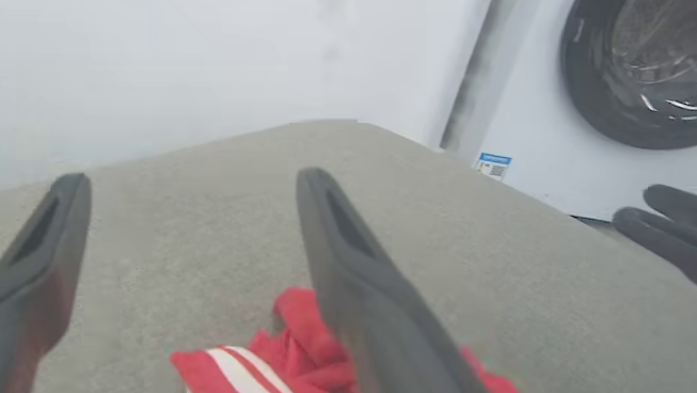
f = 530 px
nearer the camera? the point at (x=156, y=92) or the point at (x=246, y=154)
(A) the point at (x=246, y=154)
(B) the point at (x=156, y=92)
A
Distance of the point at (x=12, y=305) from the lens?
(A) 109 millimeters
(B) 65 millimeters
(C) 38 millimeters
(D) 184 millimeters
B
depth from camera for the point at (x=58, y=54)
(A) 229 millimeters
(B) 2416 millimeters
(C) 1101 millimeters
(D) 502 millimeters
D
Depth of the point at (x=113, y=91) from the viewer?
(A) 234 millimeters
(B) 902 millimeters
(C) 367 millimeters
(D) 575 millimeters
D
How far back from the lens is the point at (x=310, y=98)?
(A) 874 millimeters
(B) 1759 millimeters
A
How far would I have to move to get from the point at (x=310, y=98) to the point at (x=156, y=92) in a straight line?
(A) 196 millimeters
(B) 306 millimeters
B
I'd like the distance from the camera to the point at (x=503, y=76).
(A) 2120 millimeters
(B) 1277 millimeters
B
